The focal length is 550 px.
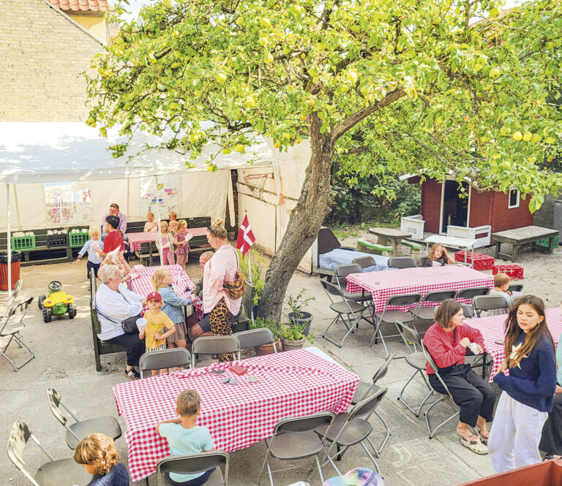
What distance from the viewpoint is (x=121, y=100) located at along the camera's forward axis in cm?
794

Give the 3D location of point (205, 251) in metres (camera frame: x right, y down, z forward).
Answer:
(-1.87, 0.20, 13.58)

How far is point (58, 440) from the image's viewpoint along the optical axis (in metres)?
5.75

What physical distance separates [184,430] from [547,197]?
47.1 feet

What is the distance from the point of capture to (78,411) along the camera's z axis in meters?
6.34

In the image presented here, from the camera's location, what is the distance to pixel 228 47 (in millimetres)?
6375

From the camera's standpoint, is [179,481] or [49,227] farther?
[49,227]

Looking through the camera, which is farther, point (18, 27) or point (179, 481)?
point (18, 27)

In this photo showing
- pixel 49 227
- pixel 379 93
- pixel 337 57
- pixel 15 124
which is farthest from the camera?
pixel 49 227

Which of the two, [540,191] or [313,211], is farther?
[313,211]

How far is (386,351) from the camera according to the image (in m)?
7.91

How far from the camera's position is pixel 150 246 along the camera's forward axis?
12.3m

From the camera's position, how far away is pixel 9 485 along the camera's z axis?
4.99 metres

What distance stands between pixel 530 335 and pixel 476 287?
12.4ft

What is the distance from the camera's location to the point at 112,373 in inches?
289

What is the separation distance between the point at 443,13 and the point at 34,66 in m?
10.8

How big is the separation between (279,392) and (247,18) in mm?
3778

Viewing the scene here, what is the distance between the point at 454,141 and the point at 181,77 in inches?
171

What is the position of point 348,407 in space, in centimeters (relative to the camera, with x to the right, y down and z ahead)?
(69, 167, 559)

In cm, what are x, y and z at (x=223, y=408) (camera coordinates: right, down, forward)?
(-49, 142, 472)

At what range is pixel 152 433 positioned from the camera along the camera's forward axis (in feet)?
14.5

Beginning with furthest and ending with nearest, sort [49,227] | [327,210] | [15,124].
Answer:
[49,227] > [15,124] > [327,210]

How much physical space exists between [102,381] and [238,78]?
13.7ft
